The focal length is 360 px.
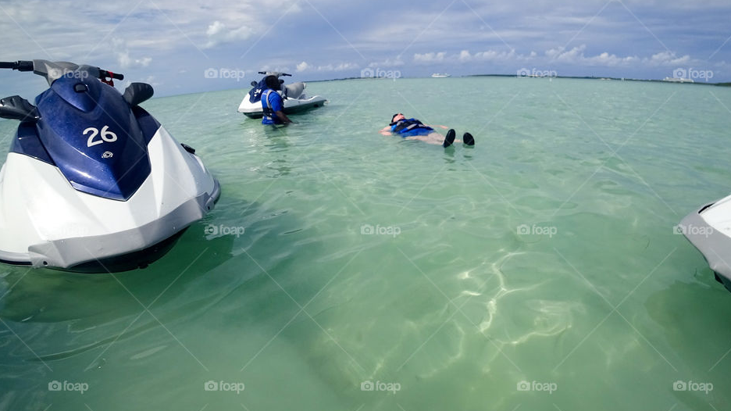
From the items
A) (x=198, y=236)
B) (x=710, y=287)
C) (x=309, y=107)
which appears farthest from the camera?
(x=309, y=107)

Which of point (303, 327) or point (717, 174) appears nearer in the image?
point (303, 327)

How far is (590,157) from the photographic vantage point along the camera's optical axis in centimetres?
800

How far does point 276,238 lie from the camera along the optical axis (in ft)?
14.6

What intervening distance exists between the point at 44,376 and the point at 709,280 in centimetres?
572

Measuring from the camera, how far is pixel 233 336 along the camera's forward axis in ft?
9.69

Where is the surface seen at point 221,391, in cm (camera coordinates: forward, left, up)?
(249, 99, -129)

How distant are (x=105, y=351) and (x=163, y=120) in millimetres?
19344

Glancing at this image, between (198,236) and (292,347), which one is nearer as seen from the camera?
(292,347)

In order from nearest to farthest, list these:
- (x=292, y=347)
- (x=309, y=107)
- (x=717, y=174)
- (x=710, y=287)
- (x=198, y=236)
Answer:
1. (x=292, y=347)
2. (x=710, y=287)
3. (x=198, y=236)
4. (x=717, y=174)
5. (x=309, y=107)

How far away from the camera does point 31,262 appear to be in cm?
295

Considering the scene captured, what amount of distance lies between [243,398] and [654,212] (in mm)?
5661

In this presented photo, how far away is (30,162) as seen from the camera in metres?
3.30

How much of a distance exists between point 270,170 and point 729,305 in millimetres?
6771

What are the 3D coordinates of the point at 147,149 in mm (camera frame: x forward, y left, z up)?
(3738, 2250, 575)

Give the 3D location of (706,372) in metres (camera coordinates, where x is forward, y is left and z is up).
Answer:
(2.54, -2.40, -1.17)

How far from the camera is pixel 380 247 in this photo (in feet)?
13.9

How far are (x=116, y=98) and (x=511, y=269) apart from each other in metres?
4.57

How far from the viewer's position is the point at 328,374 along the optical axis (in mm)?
2603

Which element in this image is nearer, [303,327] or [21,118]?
[303,327]

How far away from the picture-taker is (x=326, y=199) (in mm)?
5696

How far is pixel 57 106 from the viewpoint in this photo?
11.8 ft

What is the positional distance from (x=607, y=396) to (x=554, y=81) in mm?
74762
